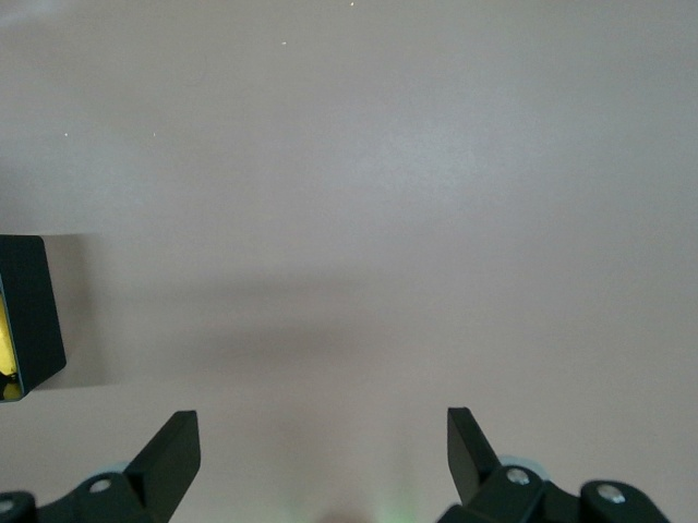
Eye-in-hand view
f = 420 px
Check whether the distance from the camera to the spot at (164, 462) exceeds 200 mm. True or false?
False
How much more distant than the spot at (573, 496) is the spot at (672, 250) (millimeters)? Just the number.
532
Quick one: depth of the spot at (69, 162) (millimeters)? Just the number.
651
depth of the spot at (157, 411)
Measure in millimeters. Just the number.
701
